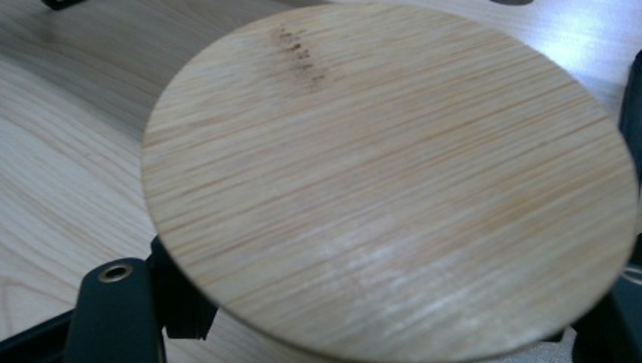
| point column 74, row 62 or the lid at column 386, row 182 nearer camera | lid at column 386, row 182 |
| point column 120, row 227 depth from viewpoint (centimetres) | 16 |
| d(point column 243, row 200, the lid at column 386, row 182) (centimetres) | 3 |
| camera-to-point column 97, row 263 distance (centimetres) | 15 |
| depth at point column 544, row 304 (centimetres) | 5 |
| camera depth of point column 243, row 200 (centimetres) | 6 |
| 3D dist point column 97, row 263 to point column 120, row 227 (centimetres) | 2 |
